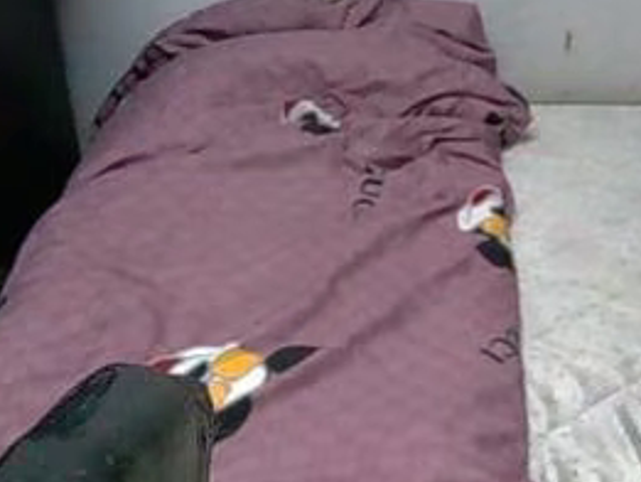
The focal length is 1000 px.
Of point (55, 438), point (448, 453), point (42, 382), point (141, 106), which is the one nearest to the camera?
point (55, 438)

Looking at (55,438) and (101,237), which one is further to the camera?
(101,237)

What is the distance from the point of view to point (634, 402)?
0.713 m

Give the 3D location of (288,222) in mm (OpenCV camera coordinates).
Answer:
(-28, -16, 931)

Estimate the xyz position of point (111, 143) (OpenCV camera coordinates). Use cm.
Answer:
(-21.4, -9.9, 108.0)

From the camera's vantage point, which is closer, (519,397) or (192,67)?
(519,397)

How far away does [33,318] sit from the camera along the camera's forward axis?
83.2cm

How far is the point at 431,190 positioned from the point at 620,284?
0.211m

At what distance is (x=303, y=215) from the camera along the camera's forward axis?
0.943 meters

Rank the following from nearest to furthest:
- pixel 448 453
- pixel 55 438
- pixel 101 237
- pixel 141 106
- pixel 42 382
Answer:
pixel 55 438 → pixel 448 453 → pixel 42 382 → pixel 101 237 → pixel 141 106

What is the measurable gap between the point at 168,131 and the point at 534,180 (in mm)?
392

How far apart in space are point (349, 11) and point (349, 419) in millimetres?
701

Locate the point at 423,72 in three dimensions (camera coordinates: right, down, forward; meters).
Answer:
(0.120, -0.191, 1.161)

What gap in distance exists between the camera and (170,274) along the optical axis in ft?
2.856

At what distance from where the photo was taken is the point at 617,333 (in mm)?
797

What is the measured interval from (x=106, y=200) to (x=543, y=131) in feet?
1.771

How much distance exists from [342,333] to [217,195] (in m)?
0.259

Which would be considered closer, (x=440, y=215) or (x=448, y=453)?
(x=448, y=453)

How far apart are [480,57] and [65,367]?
2.223ft

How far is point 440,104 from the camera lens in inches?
44.37

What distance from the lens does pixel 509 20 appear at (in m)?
1.290

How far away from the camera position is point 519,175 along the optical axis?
109.6 cm

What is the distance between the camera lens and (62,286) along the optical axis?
0.870 meters
